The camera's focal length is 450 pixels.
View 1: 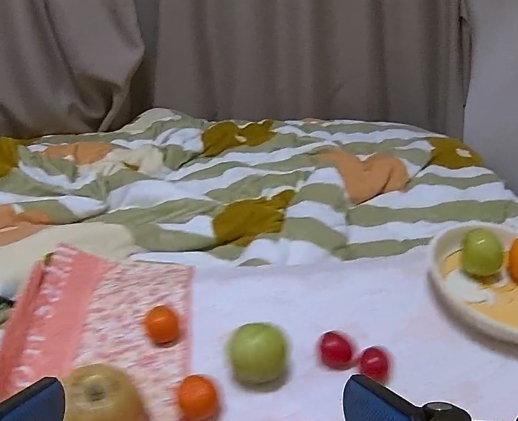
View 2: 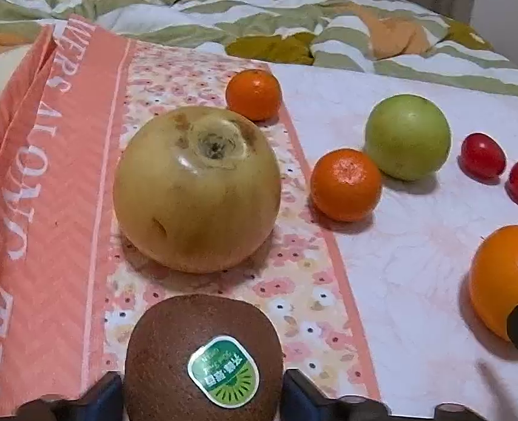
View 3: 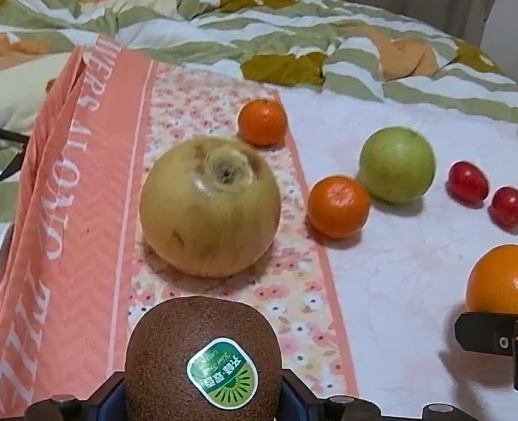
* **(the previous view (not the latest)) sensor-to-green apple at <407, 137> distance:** 242 mm
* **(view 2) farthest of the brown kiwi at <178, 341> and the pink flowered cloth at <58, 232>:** The pink flowered cloth
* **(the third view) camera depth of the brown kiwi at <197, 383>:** 116 mm
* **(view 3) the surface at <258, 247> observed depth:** 221 mm
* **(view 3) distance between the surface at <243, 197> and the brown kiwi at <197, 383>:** 106 mm
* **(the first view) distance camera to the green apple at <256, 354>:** 348 mm
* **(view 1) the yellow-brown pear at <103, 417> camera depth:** 280 mm
